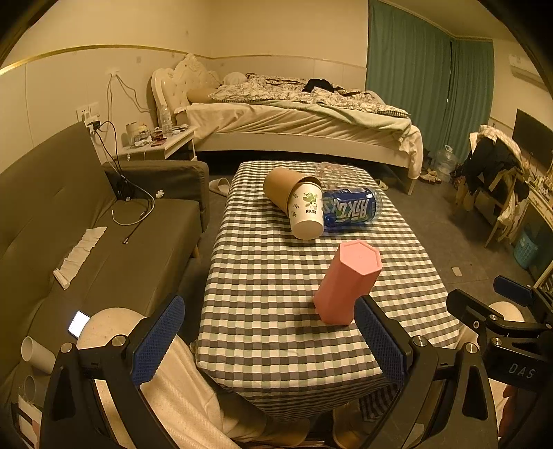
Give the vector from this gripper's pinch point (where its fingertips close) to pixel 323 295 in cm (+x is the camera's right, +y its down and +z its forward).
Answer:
(6.5, 3.5, 11.0)

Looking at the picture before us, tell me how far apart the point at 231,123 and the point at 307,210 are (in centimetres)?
131.6

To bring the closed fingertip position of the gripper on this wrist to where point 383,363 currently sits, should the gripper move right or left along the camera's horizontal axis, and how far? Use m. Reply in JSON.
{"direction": "right", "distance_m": 0.049}

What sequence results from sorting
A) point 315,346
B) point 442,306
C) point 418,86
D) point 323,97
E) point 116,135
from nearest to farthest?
point 315,346
point 442,306
point 116,135
point 323,97
point 418,86

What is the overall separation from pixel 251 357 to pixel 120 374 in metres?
0.192

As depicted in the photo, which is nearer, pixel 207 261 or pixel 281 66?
pixel 207 261

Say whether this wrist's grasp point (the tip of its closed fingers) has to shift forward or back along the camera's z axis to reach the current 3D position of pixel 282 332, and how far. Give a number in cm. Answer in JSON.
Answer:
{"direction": "forward", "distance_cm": 10.6}

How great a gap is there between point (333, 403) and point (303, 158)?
168.2 cm

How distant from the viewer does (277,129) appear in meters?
1.364

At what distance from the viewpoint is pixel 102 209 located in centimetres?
75.2

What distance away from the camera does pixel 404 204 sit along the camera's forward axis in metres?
1.468

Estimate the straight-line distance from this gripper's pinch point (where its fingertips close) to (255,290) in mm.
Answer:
157

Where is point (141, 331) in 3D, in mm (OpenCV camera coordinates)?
(-52, 38, 69)

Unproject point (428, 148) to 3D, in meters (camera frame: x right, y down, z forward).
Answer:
(2.637, -1.460, 2.568)

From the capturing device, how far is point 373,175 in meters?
1.675

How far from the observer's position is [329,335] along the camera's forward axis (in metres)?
0.233

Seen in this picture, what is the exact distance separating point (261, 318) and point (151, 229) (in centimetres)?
61.5

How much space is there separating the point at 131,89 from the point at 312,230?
1456mm

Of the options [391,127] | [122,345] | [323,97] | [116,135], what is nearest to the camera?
[122,345]

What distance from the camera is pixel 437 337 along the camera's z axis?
8.21 inches

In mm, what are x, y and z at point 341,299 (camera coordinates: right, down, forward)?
(79, 69, 217)

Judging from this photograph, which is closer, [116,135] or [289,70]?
[116,135]

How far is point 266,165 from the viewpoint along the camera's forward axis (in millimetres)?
597

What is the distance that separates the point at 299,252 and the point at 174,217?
1.905 ft

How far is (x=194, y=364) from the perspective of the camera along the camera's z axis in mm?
206

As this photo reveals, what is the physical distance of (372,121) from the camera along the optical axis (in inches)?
48.59
